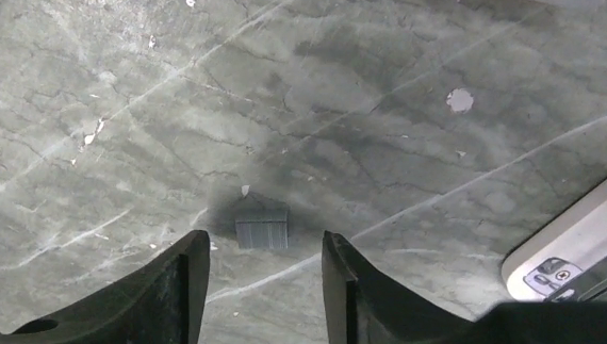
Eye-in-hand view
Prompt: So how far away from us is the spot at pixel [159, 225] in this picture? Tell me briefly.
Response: It's about 16 centimetres away.

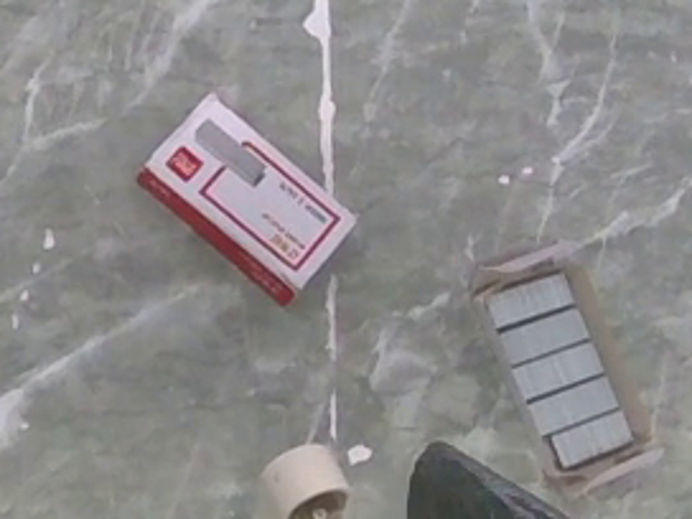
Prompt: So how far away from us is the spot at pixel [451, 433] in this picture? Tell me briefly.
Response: It's about 40 centimetres away.

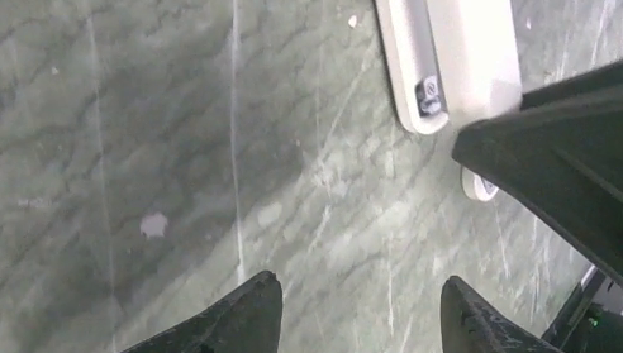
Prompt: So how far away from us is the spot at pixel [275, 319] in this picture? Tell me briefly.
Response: It's about 14 centimetres away.

